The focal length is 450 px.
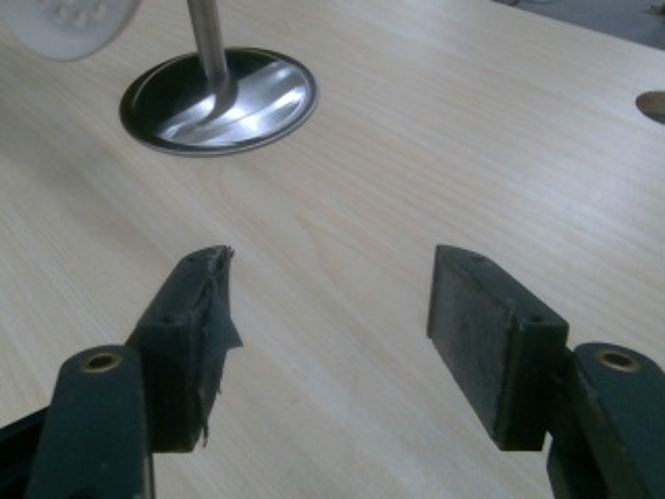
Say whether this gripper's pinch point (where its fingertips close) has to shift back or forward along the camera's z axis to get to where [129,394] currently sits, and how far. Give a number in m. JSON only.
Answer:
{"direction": "back", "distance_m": 0.056}

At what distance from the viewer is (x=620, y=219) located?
0.263 metres

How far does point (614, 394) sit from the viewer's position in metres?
0.063

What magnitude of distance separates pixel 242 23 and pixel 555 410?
0.424 m

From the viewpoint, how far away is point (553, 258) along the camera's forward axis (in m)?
0.243

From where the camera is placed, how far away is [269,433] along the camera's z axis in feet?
0.593

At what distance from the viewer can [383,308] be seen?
22.0 cm

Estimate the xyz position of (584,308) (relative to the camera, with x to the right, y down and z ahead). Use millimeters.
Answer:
(119, 28, 225)

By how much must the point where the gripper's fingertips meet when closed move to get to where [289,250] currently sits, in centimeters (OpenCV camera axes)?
(-2.1, -0.6, 12.8)

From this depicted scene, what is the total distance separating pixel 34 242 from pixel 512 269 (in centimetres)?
25.8

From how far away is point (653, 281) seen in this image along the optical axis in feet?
0.775

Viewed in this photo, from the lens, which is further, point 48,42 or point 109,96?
point 109,96

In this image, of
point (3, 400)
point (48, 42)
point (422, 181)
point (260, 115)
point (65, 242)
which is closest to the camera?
point (3, 400)

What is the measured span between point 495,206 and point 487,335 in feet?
0.655

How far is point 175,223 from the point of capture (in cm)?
25.1

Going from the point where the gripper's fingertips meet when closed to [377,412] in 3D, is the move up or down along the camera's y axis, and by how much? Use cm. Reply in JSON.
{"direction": "down", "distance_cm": 6.1}

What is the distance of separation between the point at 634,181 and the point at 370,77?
18.7 cm

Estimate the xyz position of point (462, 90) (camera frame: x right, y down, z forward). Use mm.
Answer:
(94, -117, 341)

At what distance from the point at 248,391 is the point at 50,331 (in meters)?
0.102

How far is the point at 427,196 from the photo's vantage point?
27.0cm

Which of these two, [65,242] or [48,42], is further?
[65,242]

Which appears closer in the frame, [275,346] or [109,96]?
[275,346]

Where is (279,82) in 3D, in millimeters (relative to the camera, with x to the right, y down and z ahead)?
(-40, -124, 332)

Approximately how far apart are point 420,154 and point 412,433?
0.572 feet

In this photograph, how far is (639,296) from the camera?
230 mm

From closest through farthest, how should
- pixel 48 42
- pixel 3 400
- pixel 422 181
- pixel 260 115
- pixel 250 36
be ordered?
pixel 3 400, pixel 48 42, pixel 422 181, pixel 260 115, pixel 250 36

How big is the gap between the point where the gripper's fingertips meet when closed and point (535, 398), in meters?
0.053
